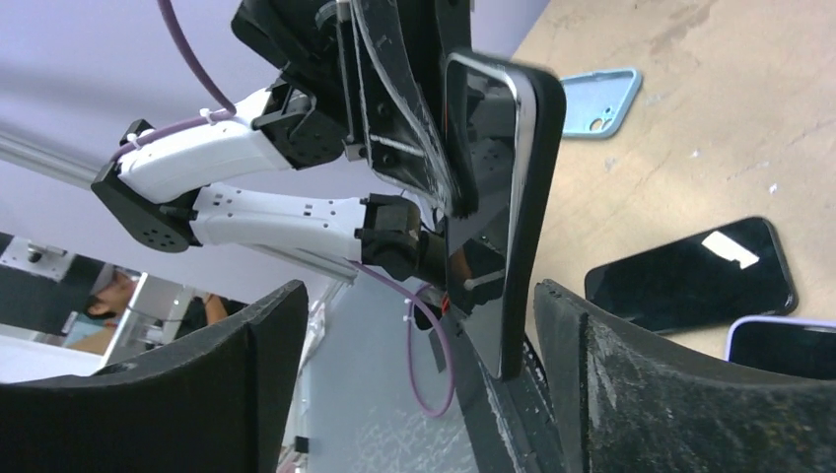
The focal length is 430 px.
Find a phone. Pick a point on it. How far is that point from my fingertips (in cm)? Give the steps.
Where the fingertips would meet: at (421, 287), depth ≈ 15.0 cm
Phone: at (712, 278), depth ≈ 29.9 cm
Forward = object depth - fingertip depth = 29.9 - 15.0 = 14.9 cm
Right of the fingertips ≈ 20.3 cm
Down from the fingertips ≈ 0.9 cm
Total distance = √(forward² + right² + down²) = √(14.9² + 20.3² + 0.9²) = 25.2 cm
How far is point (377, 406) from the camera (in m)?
0.625
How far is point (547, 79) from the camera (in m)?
0.139
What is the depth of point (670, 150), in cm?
37.3
